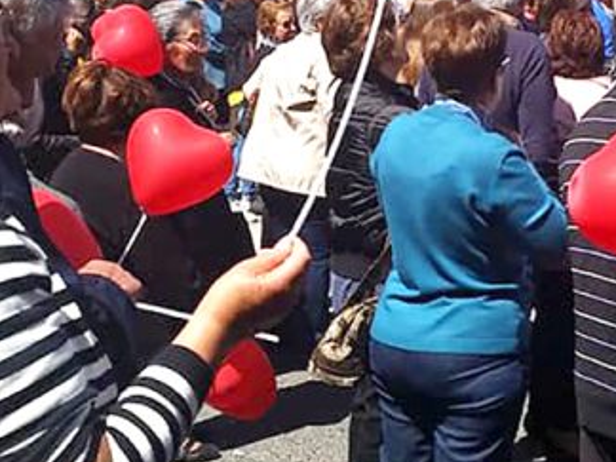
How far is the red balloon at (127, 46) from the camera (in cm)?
501.6
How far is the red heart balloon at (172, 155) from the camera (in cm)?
342.0
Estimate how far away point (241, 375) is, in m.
2.701
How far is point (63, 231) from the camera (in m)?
2.703
